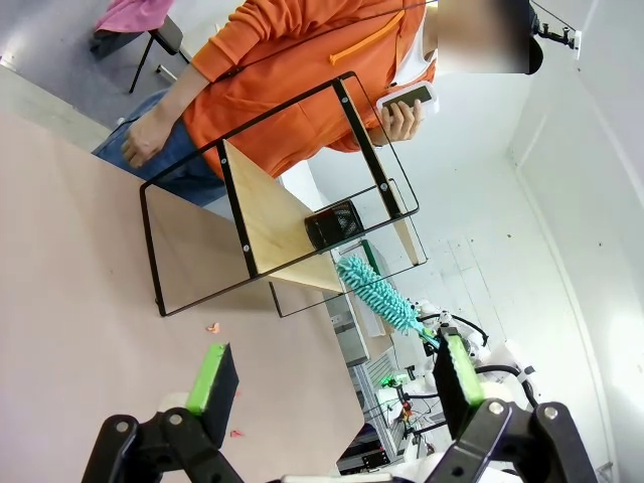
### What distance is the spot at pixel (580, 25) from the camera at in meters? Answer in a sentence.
The estimated depth of the spot at pixel (580, 25) from the camera is 1.33 meters.

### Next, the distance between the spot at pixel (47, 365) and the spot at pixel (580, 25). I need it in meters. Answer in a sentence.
As the crow flies, the spot at pixel (47, 365) to the spot at pixel (580, 25) is 2.36 meters.

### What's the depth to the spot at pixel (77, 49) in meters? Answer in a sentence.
As far as I can tell, the spot at pixel (77, 49) is 1.22 meters from the camera.

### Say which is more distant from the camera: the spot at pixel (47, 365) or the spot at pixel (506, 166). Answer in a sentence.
When the spot at pixel (47, 365) and the spot at pixel (506, 166) are compared by camera distance, the farther is the spot at pixel (506, 166).

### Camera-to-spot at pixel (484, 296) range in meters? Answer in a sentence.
Seen from the camera, the spot at pixel (484, 296) lies at a depth of 3.28 meters.

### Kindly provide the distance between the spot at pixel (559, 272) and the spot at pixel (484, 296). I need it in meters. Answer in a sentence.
From the spot at pixel (559, 272) to the spot at pixel (484, 296) it is 0.85 meters.

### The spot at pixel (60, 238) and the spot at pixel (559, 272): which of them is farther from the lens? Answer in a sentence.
Of the spot at pixel (60, 238) and the spot at pixel (559, 272), the camera is farther from the spot at pixel (559, 272).

